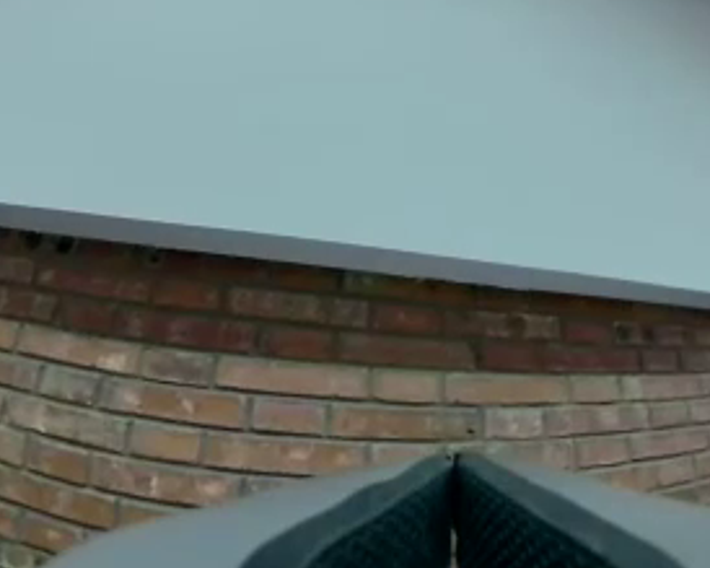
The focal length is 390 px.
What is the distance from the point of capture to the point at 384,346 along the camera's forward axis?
62.2cm

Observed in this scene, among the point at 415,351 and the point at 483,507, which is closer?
the point at 483,507

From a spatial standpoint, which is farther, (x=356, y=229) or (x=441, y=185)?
(x=441, y=185)

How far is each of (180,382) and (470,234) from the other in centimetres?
48.6

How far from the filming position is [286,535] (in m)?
0.072

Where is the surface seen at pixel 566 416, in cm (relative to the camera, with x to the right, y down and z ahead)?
(35.5, 23.6, 59.2)

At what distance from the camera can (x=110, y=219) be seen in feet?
1.731

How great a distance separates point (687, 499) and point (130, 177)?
1111 millimetres

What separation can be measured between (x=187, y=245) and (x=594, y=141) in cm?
76.0

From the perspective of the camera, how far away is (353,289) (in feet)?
2.144

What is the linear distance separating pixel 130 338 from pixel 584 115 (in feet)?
3.078

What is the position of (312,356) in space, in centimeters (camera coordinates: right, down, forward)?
(-6.7, 11.2, 61.1)

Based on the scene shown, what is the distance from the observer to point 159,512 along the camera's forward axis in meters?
0.512

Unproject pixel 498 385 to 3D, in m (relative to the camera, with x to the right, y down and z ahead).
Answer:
(0.233, 0.172, 0.608)

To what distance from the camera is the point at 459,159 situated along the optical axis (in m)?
0.599

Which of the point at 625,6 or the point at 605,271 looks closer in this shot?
the point at 605,271

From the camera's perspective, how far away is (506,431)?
58.0 centimetres

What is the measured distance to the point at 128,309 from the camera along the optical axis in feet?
2.023

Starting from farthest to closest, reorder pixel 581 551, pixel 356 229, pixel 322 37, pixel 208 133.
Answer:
pixel 322 37 > pixel 208 133 > pixel 356 229 > pixel 581 551

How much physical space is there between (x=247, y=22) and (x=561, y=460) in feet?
3.232

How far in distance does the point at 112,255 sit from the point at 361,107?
488 mm

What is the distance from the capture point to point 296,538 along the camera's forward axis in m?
0.071

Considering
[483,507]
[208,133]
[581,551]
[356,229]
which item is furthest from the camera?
[208,133]
